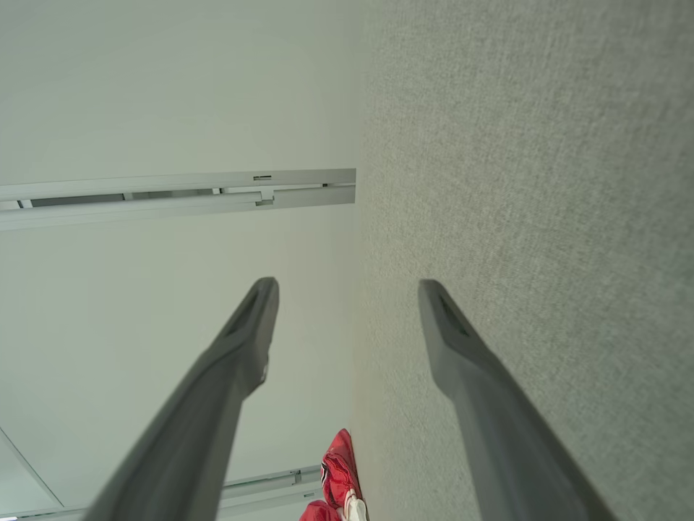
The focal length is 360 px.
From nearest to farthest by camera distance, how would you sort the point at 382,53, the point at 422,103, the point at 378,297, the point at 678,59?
the point at 678,59 → the point at 422,103 → the point at 382,53 → the point at 378,297

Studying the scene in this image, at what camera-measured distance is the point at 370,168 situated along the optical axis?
33.3cm

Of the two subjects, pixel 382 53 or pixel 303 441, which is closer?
pixel 382 53

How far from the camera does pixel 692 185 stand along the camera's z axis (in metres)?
0.086

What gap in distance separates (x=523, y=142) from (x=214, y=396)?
13.5cm

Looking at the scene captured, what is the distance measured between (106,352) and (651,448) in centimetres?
99.6

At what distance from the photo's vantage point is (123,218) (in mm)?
689

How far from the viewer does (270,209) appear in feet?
2.458

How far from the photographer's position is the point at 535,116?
0.129m

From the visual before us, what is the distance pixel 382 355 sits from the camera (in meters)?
0.334

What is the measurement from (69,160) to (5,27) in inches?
8.61

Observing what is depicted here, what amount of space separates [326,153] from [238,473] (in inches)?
42.08

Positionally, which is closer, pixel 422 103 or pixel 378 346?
pixel 422 103

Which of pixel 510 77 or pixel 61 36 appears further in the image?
pixel 61 36

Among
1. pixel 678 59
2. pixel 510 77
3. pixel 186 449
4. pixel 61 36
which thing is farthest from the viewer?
pixel 61 36

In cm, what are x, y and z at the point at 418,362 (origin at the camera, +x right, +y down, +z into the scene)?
(5.0, 7.1, 24.9)

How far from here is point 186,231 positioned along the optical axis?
0.732 metres

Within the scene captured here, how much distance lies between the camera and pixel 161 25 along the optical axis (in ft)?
1.826

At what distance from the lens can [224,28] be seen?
0.575m

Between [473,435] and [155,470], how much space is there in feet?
0.189

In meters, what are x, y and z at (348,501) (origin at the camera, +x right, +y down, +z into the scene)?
(0.003, 0.388, 0.568)

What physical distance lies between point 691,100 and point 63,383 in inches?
44.85

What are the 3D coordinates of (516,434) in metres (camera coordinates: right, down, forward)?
(0.029, 0.030, 0.062)
